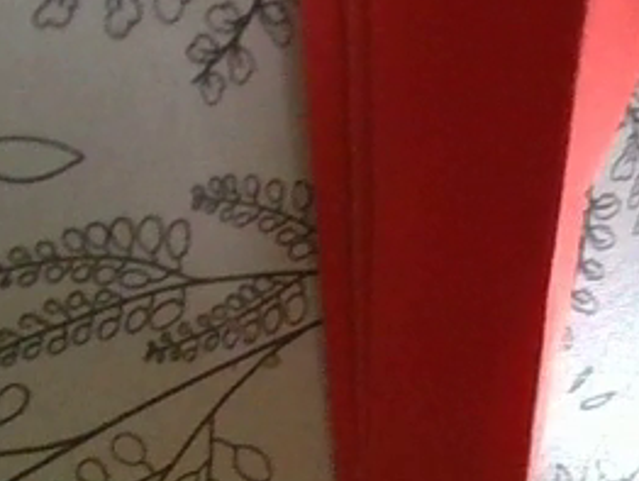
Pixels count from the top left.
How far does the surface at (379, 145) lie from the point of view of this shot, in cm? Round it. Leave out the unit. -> 8
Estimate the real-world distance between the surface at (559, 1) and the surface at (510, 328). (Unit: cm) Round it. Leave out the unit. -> 3
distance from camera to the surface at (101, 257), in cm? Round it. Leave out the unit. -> 8
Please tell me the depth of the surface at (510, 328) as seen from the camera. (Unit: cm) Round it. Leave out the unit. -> 9
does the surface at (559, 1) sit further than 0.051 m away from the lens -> yes
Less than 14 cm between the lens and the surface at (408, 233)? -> yes
